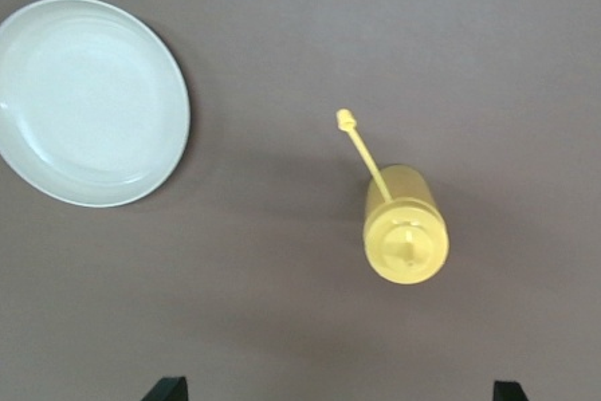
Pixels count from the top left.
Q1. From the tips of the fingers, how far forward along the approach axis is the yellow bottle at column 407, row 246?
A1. 21.6cm

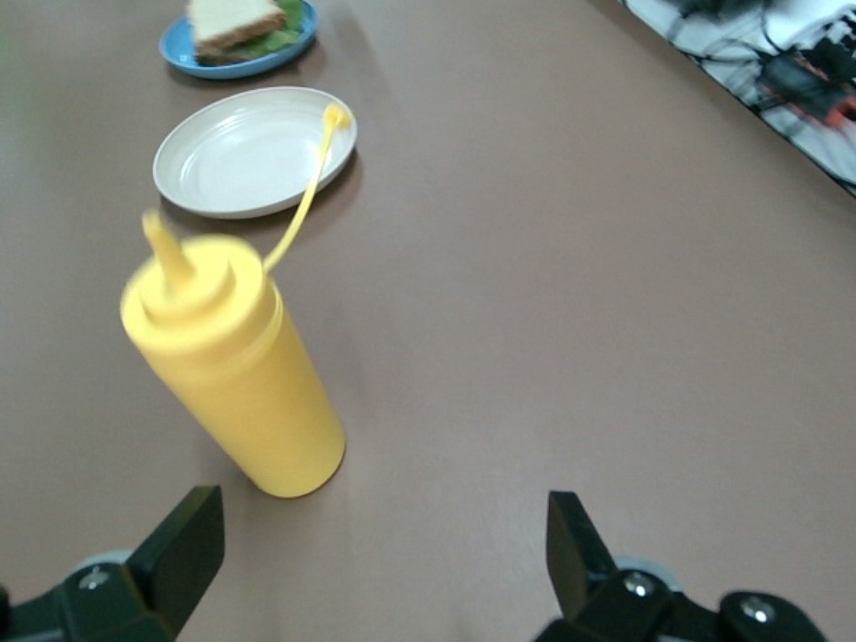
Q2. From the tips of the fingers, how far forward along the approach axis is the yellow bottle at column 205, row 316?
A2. 6.0cm

